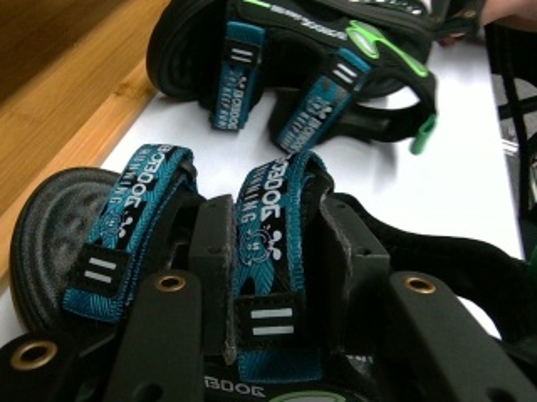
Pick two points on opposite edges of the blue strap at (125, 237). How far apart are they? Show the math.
Actual span ≈ 5.8 cm
Edge pixels: (82, 313), (177, 148)
Apparent span = √((177 - 82)² + (313 - 148)²) = 190 px
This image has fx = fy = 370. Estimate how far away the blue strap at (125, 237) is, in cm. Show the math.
Distance = focal length × actual span / apparent span = 370 × 5.8 / 190 = 11.3 cm
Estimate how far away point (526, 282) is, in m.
0.086
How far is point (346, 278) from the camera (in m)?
0.075
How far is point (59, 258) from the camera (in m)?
0.137
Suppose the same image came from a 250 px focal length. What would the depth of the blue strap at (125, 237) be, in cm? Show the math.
Distance = focal length × actual span / apparent span = 250 × 5.8 / 190 = 7.6 cm
